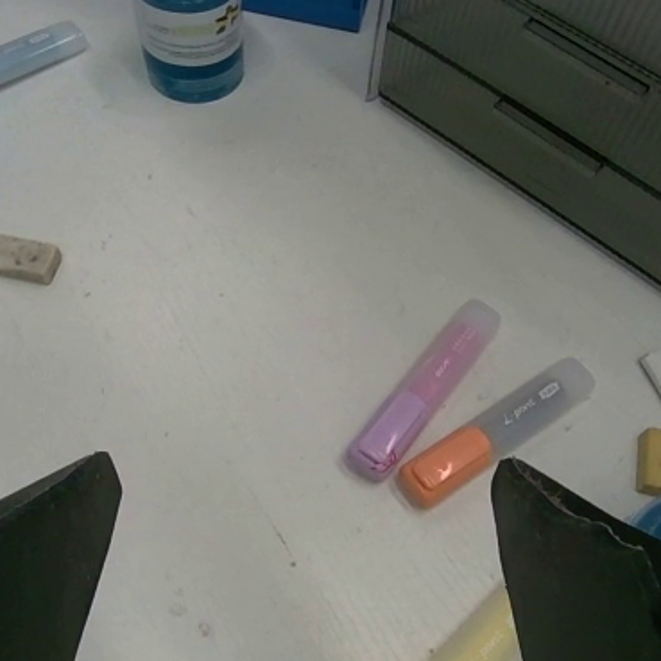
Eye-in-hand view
<question>Is the pink cylindrical plastic highlighter at 446,360 left or right of the gripper, and by how much?
(A) right: 6.4 centimetres
(B) left: 6.4 centimetres</question>
<answer>(A)</answer>
<question>Is the small tan rectangular eraser at 24,260 within a radius of 10 centimetres around the gripper fingertips?
(A) Yes
(B) No</question>
<answer>(B)</answer>
<question>does the drawer box at 561,172 fall within 80 centimetres of gripper tips
(A) No
(B) Yes</question>
<answer>(B)</answer>
<question>How far does the hand have to reach forward to get level with the pink cylindrical plastic highlighter at 446,360?
(A) 8.1 centimetres
(B) 4.0 centimetres
(C) 16.4 centimetres</question>
<answer>(C)</answer>
